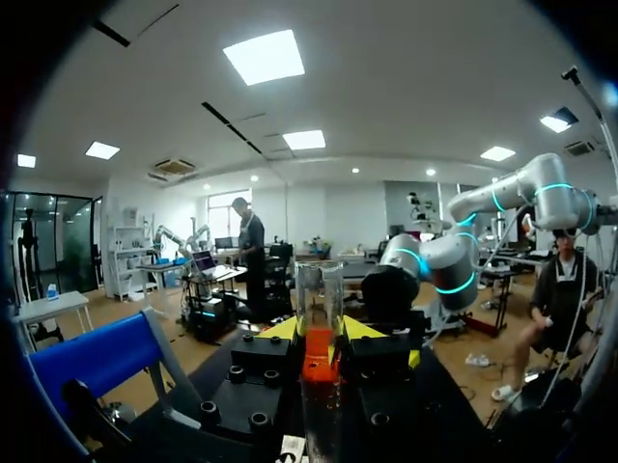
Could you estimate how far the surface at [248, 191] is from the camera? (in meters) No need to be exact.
5.11 meters

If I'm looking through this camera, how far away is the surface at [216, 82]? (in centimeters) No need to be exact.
136 centimeters

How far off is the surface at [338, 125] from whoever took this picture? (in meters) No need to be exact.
2.58 meters

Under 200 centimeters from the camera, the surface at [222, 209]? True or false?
False

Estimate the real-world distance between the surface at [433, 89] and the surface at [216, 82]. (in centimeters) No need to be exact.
224 centimeters

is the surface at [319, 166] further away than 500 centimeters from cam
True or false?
False

